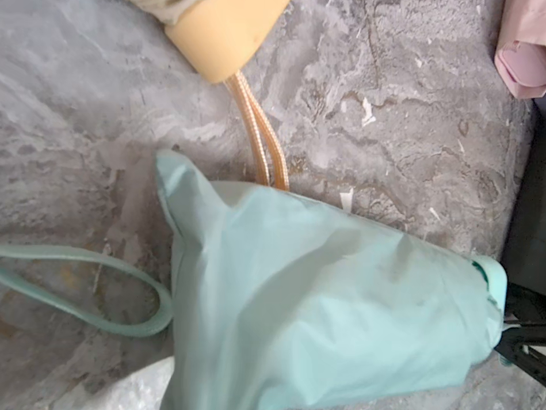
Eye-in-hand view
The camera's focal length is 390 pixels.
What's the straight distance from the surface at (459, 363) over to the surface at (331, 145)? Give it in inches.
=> 4.4 in
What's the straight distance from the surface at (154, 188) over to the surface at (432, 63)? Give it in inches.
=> 7.8 in
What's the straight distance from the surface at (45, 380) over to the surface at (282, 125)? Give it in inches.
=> 4.8 in
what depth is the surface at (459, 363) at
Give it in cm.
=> 18.2 cm
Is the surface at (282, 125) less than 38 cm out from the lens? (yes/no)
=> yes
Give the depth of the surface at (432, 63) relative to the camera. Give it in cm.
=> 24.8 cm
